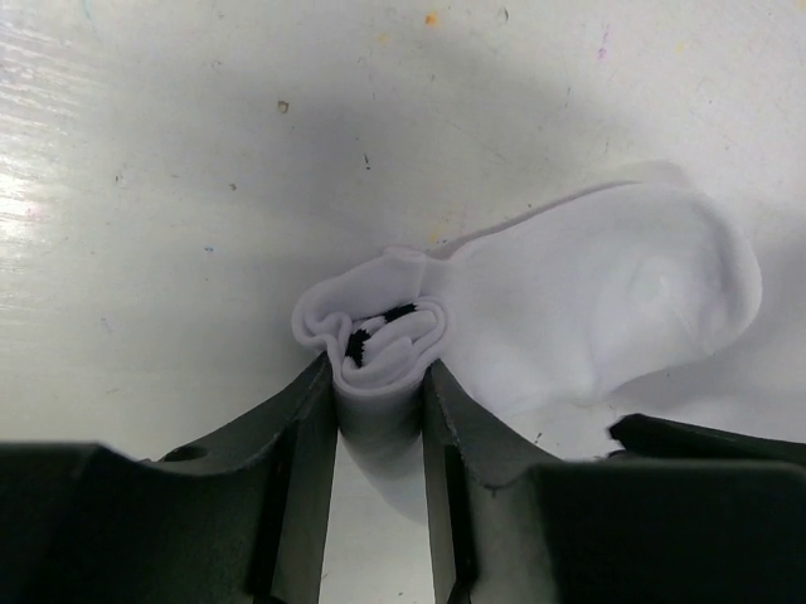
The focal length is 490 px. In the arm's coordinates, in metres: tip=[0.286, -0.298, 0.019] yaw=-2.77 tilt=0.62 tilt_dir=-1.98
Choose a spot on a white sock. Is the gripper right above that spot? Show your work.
White sock: at (627, 282)
Spot straight below the gripper: (381, 363)
Error right in the picture: about 0.110 m
Error up in the picture: about 0.003 m
Picture right, in the arm's axes = (cos(yaw), sin(yaw)) = (cos(-2.77), sin(-2.77)) = (-0.932, -0.363)
Picture up, in the arm's axes = (-sin(yaw), cos(yaw)) = (0.363, -0.932)
Move = error right * picture right + error up * picture up = 0.110 * (-0.932, -0.363) + 0.003 * (0.363, -0.932) = (-0.101, -0.043) m
Goal = tip + move = (0.286, -0.298) + (-0.101, -0.043) = (0.185, -0.341) m
Length of the move = sqrt((-0.101)^2 + (-0.043)^2) = 0.110 m
Lined up (within 0.02 m)? 0.110 >= 0.02, so no
